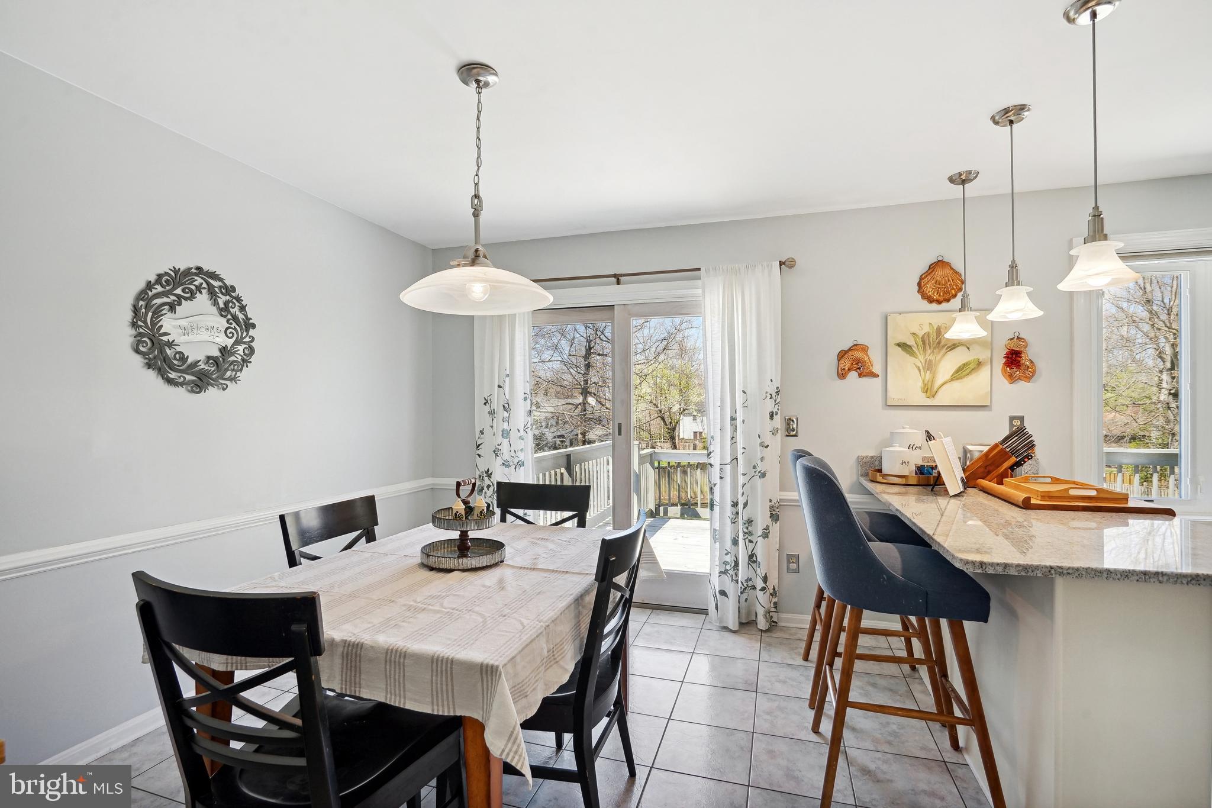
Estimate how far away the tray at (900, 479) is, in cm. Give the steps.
Edges: (867, 474), (941, 482)
True size ≈ 39.3 cm
Size in the image = √((941 − 867)² + (482 − 474)²) = 74 px
Focal length ≈ 540 px
Depth = focal length × true size ÷ size in the image = 540 × 39.3 ÷ 74 = 286.8 cm
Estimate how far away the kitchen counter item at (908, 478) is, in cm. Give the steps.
Edges: (867, 475), (941, 482)
True size ≈ 38.9 cm
Size in the image = √((941 − 867)² + (482 − 475)²) = 74 px
Depth = focal length × true size ÷ size in the image = 540 × 38.9 ÷ 74 = 283.9 cm
